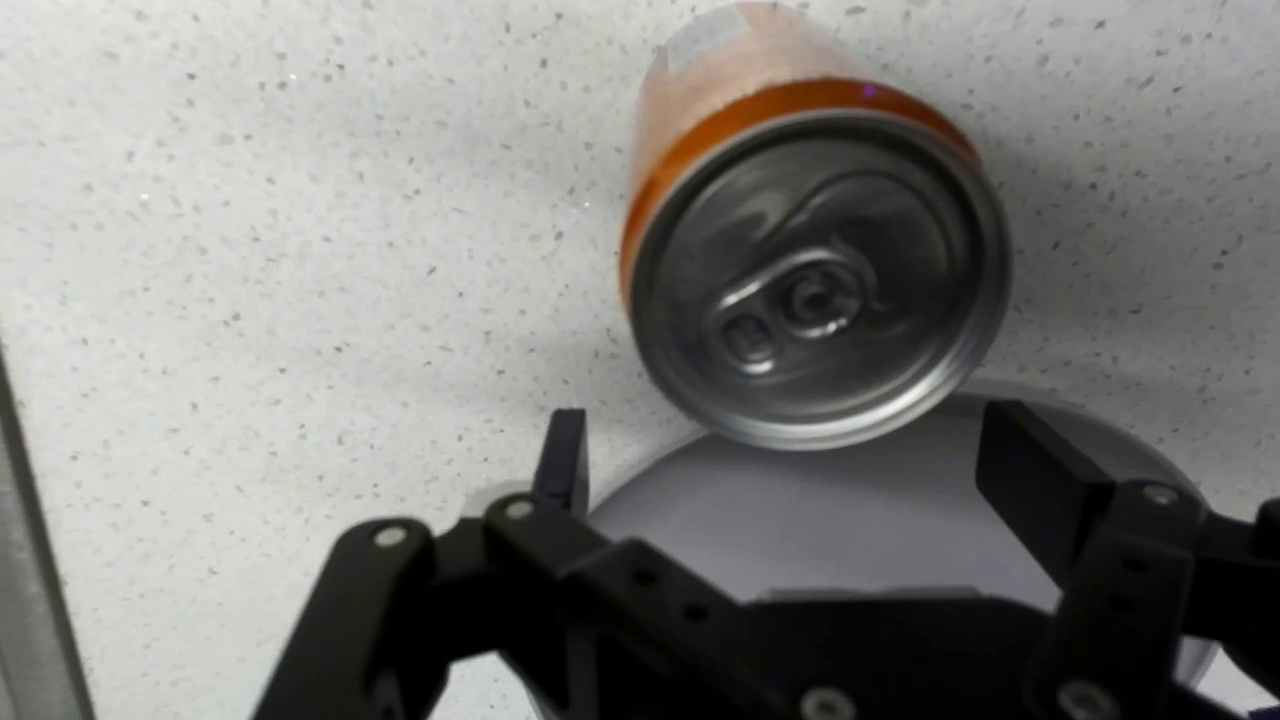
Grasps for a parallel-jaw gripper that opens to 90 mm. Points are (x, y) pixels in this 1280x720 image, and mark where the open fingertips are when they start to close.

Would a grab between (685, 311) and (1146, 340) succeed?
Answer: No

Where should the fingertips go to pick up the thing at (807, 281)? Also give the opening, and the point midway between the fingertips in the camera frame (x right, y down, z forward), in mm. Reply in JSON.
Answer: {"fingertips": [[588, 300], [1005, 120]], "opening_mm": 77, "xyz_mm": [24, -24, 129]}

